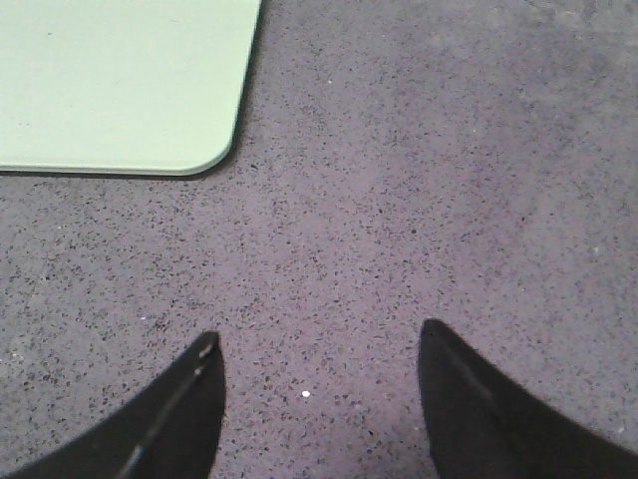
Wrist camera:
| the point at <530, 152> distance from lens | 36cm |
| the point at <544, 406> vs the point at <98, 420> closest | The point at <544, 406> |
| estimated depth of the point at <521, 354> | 27cm |
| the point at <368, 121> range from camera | 39cm |
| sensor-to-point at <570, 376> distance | 26cm |
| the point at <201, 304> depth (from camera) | 29cm |
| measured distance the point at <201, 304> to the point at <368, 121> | 19cm |
